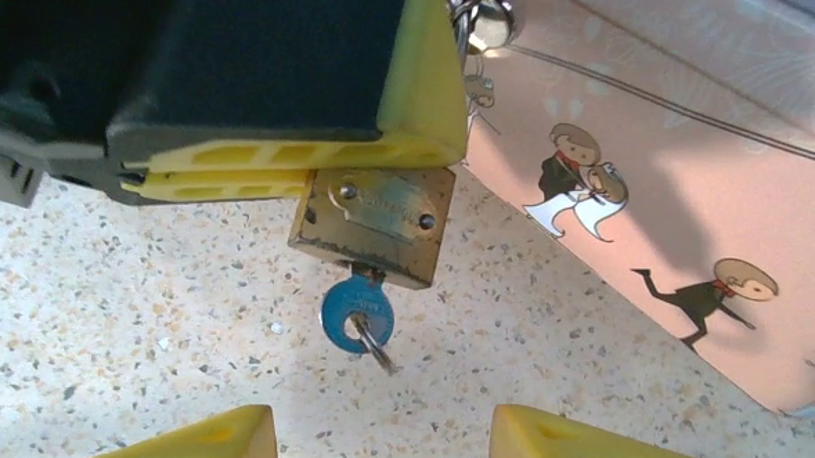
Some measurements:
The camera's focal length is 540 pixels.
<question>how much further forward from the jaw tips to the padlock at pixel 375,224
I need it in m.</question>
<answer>0.025 metres</answer>
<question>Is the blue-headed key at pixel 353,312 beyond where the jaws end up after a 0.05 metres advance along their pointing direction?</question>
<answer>no</answer>
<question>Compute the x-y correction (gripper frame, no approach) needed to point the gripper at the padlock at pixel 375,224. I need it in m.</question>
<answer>left by 0.001 metres, then up by 0.028 metres</answer>
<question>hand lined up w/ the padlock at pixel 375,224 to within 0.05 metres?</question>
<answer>yes</answer>
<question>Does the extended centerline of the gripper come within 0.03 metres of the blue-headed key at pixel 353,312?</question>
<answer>yes</answer>
